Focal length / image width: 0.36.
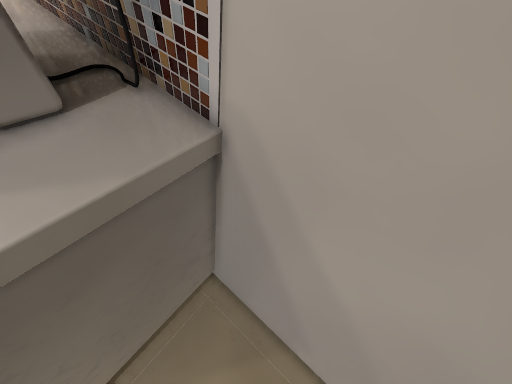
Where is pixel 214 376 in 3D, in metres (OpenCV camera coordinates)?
(-0.161, 0.717, 0.777)

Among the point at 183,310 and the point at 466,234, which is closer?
the point at 466,234

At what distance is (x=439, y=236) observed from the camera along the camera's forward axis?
0.197 meters

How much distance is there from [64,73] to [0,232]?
281mm

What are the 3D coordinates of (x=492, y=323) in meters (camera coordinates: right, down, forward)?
(0.252, 0.140, 0.213)

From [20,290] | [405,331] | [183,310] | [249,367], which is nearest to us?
[20,290]

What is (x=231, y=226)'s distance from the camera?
1.688ft

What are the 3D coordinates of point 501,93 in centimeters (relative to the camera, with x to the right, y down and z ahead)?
(15.2, -6.1, 12.4)

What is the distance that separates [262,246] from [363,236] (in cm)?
25.1

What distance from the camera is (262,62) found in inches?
8.29

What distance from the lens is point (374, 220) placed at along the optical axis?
0.233m

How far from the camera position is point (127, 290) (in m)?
0.397

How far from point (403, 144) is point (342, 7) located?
0.383 feet

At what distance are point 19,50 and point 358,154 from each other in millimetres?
376

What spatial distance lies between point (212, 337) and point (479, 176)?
1002 millimetres

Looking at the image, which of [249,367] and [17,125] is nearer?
[17,125]

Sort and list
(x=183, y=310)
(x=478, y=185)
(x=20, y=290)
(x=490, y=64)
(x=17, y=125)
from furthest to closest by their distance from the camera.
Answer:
1. (x=183, y=310)
2. (x=17, y=125)
3. (x=20, y=290)
4. (x=478, y=185)
5. (x=490, y=64)

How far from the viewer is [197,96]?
30.1 cm

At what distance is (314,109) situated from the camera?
0.204m

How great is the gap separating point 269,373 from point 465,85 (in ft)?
3.463

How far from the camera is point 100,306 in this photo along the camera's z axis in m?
0.355

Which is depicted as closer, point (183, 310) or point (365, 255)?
point (365, 255)

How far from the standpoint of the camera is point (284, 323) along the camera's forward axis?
70.9 centimetres
